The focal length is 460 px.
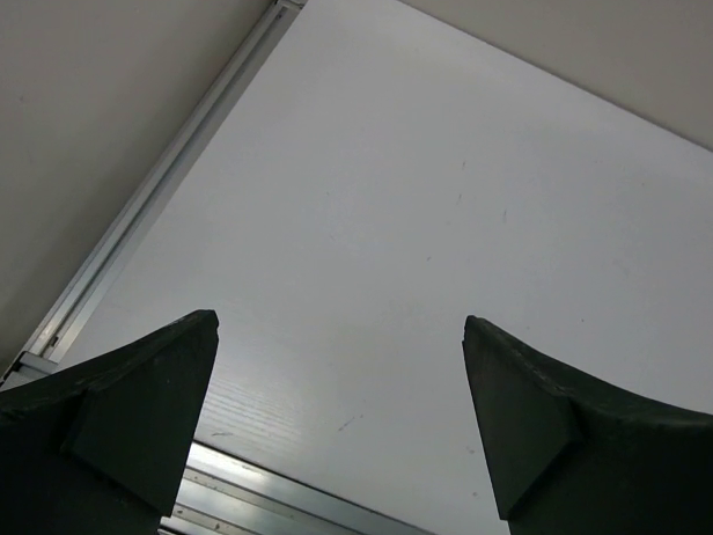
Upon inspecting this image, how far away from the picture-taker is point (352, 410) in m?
0.441

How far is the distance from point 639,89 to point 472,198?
38.6cm

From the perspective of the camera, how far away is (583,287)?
0.570 m

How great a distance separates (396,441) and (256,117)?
409 mm

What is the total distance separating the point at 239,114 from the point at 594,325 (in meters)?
0.506

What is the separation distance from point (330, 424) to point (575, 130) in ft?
1.898

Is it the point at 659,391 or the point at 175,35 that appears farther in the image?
the point at 659,391

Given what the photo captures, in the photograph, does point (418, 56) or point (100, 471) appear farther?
point (418, 56)

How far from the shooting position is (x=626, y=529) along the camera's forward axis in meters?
0.064

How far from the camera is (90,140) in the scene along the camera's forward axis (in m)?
0.421

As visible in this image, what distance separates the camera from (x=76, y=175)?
0.419 m

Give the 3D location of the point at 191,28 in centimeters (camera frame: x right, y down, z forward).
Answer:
(-19.0, -27.6, 52.4)

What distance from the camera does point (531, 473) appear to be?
0.091 metres

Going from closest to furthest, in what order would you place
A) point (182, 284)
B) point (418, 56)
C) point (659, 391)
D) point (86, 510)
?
point (86, 510) < point (182, 284) < point (659, 391) < point (418, 56)

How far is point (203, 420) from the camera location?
1.337ft

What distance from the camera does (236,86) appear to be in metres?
0.586

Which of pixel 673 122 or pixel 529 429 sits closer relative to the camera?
pixel 529 429

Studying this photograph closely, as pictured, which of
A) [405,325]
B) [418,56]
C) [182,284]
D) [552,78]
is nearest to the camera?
[182,284]

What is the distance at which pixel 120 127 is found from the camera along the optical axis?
46.1 cm

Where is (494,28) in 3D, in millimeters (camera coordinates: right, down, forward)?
(219, -379, 721)

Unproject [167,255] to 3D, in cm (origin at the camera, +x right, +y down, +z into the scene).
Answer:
(-19.3, -1.2, 46.3)

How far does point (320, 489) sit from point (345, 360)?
4.76 inches

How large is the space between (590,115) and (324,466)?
0.663m
